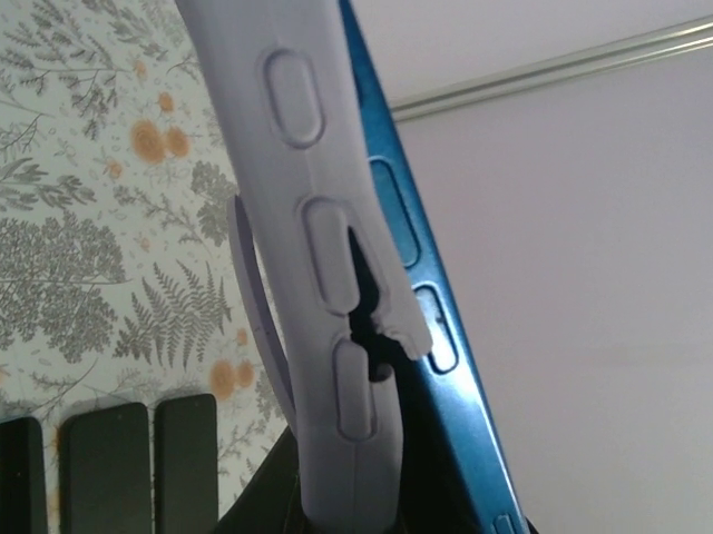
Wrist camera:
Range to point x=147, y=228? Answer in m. 0.412m
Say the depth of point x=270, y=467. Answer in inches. 2.7in
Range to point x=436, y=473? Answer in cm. 6.7cm
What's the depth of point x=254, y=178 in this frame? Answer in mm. 46mm
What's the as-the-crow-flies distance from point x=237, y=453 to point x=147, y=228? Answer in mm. 244mm
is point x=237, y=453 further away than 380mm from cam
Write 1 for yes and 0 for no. 1
